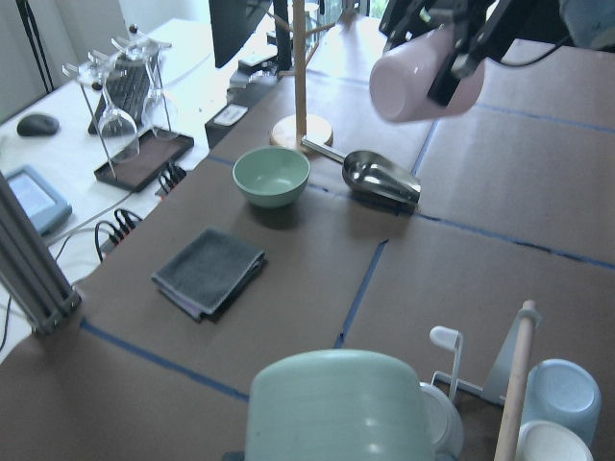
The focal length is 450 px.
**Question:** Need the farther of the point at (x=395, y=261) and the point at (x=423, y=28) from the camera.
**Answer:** point at (x=395, y=261)

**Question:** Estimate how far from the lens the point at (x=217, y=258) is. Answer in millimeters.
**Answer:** 696

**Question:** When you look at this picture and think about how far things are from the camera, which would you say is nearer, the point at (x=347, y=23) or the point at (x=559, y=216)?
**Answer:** point at (x=559, y=216)

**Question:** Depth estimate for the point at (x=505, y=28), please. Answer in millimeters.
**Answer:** 371

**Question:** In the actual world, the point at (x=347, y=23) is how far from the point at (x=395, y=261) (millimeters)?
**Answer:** 990

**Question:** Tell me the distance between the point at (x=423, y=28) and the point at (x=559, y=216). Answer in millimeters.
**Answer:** 494

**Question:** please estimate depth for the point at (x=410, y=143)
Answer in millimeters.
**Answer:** 933

